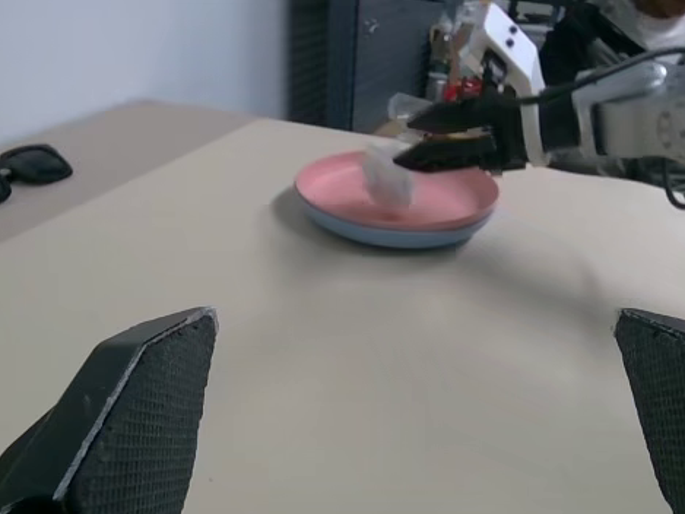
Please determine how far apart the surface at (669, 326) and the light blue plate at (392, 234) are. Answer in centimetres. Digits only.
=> 38.1
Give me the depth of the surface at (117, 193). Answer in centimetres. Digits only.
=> 56.8
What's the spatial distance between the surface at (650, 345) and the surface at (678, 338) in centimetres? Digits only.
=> 0.8
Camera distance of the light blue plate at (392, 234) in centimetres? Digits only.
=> 46.3
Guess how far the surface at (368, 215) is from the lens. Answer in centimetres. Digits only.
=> 53.1
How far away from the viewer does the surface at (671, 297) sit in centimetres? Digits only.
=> 44.7
